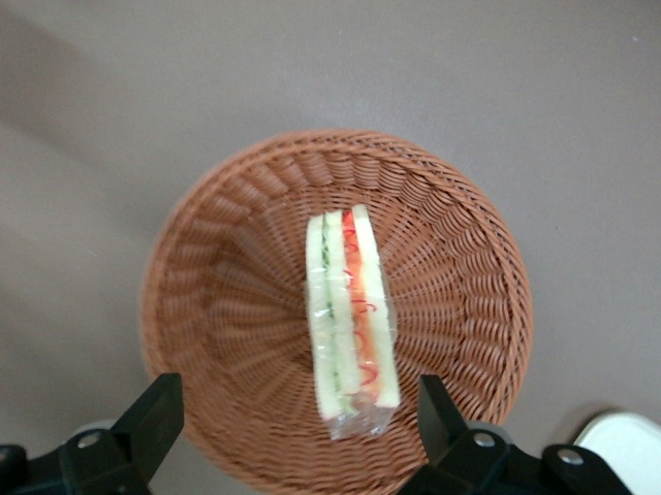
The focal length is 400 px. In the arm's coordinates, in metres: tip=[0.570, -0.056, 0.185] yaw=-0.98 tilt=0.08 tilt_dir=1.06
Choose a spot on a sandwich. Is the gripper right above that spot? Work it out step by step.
Sandwich: pixel (352, 319)
Spot straight below the gripper: (318, 322)
Gap right in the image ≈ 0.021 m
Gap up in the image ≈ 0.003 m
Image right, in the arm's axes = (cos(yaw), sin(yaw)) = (cos(-0.98), sin(-0.98)) = (0.557, -0.830)
Image up, in the arm's axes = (-sin(yaw), cos(yaw)) = (0.830, 0.557)
Move = gap right * image right + gap up * image up = 0.021 * (0.557, -0.830) + 0.003 * (0.830, 0.557) = (0.014, -0.016) m
Target = tip + move = (0.570, -0.056) + (0.014, -0.016) = (0.584, -0.072) m
Length of the move = sqrt(0.014^2 + (-0.016)^2) = 0.021 m
Lined up (within 0.02 m)? 0.021 >= 0.02, so no
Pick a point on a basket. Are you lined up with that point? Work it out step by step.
Basket: pixel (217, 299)
Spot straight below the gripper: (318, 322)
Gap right in the image ≈ -0.094 m
Gap up in the image ≈ -0.003 m
Image right, in the arm's axes = (cos(yaw), sin(yaw)) = (cos(-0.98), sin(-0.98)) = (0.557, -0.830)
Image up, in the arm's axes = (-sin(yaw), cos(yaw)) = (0.830, 0.557)
Move = gap right * image right + gap up * image up = -0.094 * (0.557, -0.830) + (-0.003) * (0.830, 0.557) = (-0.055, 0.076) m
Target = tip + move = (0.570, -0.056) + (-0.055, 0.076) = (0.515, 0.020) m
Length of the move = sqrt((-0.055)^2 + 0.076^2) = 0.094 m
Lined up (within 0.02 m)? 0.094 >= 0.02, so no
